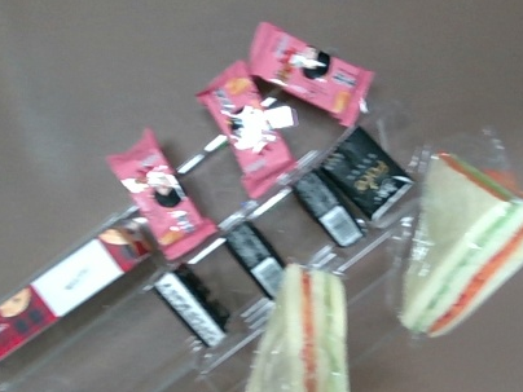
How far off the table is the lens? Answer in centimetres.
56.7 cm
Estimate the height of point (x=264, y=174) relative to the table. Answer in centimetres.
6.4 cm
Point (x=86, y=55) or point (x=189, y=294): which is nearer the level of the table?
point (x=86, y=55)
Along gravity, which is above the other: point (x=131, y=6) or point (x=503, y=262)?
point (x=503, y=262)
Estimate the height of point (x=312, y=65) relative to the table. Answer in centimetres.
6.7 cm
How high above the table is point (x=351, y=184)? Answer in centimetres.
12.1 cm
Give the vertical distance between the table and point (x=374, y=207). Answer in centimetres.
11.9 cm
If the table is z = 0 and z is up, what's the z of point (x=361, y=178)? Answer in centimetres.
12.2 cm
